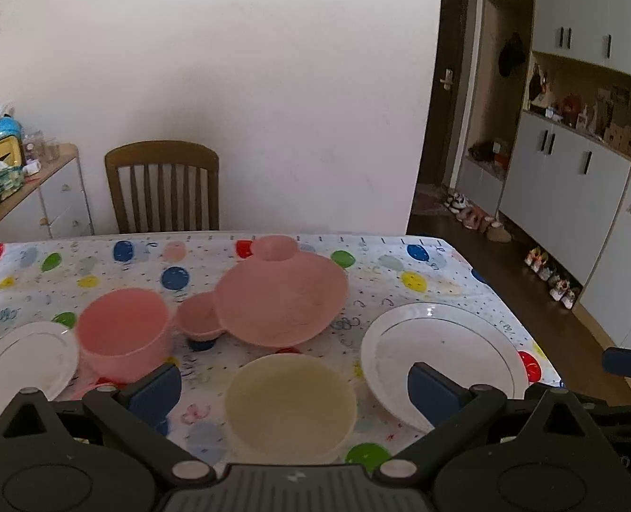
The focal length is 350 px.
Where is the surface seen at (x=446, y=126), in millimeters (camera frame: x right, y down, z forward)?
(1180, -1179, 2889)

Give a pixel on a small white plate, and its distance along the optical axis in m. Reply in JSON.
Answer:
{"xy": [30, 361], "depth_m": 0.318}

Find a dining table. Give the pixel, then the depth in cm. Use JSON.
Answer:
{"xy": [393, 269], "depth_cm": 56.3}

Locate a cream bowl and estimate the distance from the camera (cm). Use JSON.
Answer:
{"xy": [290, 406], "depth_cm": 30.3}

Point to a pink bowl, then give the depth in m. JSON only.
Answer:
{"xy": [124, 330], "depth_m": 0.361}

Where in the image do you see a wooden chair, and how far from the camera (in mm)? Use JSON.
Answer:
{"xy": [162, 186], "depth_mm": 1157}

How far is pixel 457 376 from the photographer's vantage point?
1.236ft

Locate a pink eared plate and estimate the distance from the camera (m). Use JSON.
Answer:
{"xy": [279, 292], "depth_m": 0.487}

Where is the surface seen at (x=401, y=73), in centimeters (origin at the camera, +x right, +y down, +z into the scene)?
(31.5, -65.8, 112.7)

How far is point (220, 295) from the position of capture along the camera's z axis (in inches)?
17.14

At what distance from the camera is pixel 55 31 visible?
0.781 metres

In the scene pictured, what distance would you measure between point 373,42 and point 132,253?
3.392 feet

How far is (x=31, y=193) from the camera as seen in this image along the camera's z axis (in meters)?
0.746

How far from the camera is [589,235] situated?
63.61 inches

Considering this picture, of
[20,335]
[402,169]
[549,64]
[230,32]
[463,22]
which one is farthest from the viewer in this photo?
[463,22]

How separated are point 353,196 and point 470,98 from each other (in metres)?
2.073

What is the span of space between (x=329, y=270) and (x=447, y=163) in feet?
9.697

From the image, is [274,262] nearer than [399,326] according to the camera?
No

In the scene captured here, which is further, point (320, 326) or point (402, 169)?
point (402, 169)

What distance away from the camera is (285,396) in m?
0.311

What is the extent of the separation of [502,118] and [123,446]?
330.0 cm

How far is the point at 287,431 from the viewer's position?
0.878ft

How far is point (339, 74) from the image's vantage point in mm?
1098
